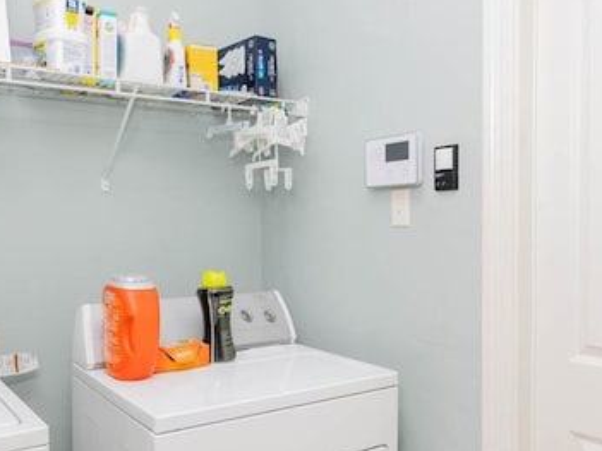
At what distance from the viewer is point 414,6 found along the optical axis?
1.93 m

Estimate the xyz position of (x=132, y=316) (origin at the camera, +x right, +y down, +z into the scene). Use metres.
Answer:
(-0.46, 0.25, 1.68)

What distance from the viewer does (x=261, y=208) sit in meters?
2.61

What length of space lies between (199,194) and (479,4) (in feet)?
4.01

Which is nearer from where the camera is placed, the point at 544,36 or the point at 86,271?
the point at 544,36

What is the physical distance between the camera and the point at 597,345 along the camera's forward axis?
1603mm

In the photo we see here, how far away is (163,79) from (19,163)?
554mm

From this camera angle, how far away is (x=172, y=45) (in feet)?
6.97

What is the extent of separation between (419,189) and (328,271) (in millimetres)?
511

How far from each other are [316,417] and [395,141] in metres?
0.87

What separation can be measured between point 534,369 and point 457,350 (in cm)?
21

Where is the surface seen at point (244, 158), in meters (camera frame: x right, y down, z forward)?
(-0.23, -0.27, 2.54)

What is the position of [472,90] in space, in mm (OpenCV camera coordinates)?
(476, -375, 1762)

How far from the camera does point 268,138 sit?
2228 millimetres

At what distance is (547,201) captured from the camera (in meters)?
1.69

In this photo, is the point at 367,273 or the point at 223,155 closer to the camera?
the point at 367,273

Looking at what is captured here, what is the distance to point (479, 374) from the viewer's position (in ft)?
5.71

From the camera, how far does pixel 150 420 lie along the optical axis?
140cm

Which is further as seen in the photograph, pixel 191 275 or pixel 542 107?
pixel 191 275

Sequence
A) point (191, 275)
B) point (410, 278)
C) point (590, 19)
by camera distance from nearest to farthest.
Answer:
point (590, 19)
point (410, 278)
point (191, 275)

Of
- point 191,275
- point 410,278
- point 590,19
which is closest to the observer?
point 590,19

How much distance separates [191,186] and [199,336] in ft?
2.18

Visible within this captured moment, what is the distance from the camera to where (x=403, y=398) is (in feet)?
6.41
